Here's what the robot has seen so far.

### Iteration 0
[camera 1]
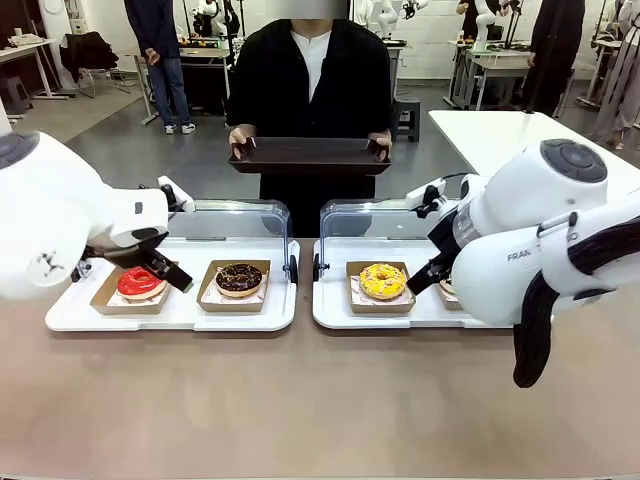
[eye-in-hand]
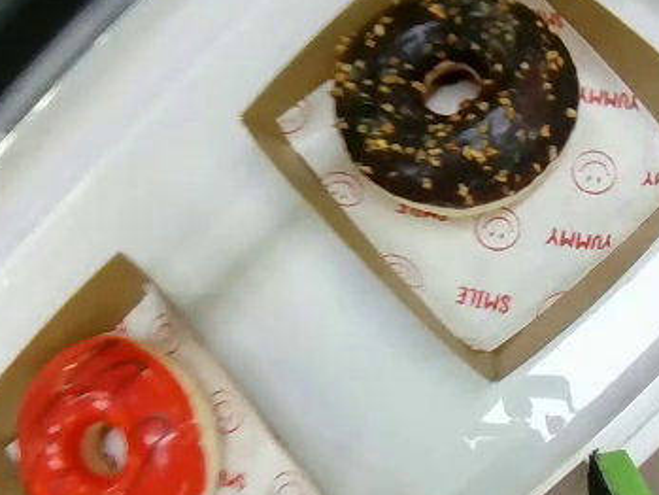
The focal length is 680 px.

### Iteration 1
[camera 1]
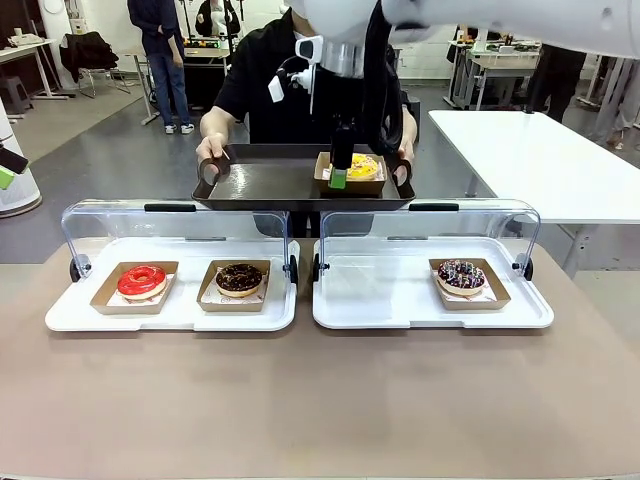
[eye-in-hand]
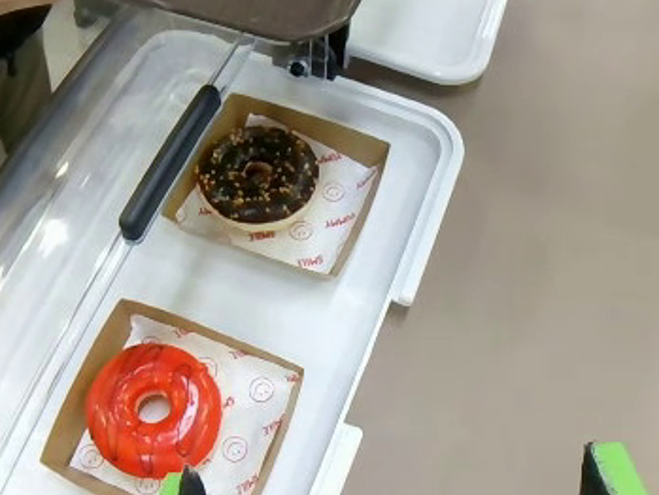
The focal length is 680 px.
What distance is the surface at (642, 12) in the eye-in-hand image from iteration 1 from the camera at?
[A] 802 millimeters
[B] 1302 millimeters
A
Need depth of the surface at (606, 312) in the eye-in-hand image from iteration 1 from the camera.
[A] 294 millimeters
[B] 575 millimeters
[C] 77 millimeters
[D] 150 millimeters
B
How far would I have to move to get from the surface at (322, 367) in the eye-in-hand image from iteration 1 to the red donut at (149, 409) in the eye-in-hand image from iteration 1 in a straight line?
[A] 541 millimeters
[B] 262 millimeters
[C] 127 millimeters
C
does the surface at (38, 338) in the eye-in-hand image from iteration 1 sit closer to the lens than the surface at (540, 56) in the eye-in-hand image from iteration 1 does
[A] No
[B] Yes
B
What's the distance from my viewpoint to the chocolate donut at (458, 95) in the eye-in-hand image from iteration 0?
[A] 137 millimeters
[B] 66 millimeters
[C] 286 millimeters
C
